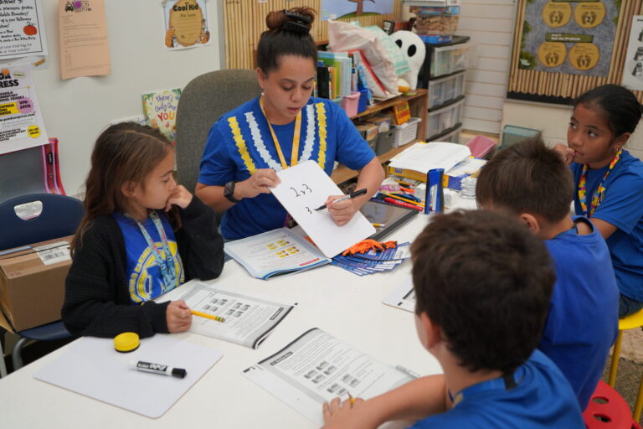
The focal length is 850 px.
Which one is physically bigger: the printed worksheet at (322, 373), or the black dry erase marker at (158, 369)?
Answer: I think the printed worksheet.
Is the width of the black dry erase marker at (158, 369) above 0.032 meters? (yes/no)
Answer: No.
How far away does the black dry erase marker at (158, 369) sit from the point where this was shot? A rough figure will do.
Answer: It's roughly 1.5 meters from the lens.
Estimate how far from the lens the printed worksheet at (322, 373) is. A rough figure will do.
Answer: 1.5 meters from the camera.
camera to the girl's lanyard at (157, 256) distance pls
A rough figure will do.
Answer: The depth is 1.7 meters.
